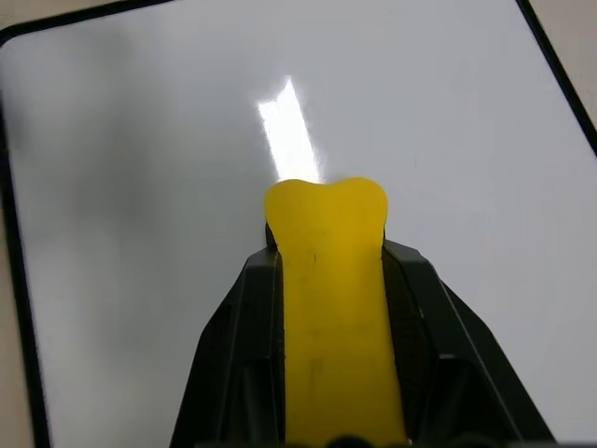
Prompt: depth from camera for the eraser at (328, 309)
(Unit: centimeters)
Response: 8 cm

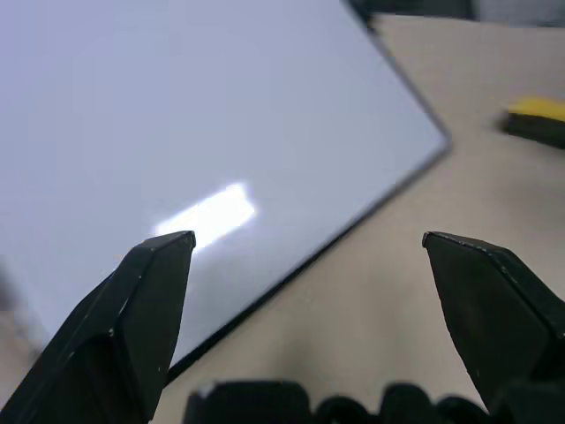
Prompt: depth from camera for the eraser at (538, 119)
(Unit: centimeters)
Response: 27 cm

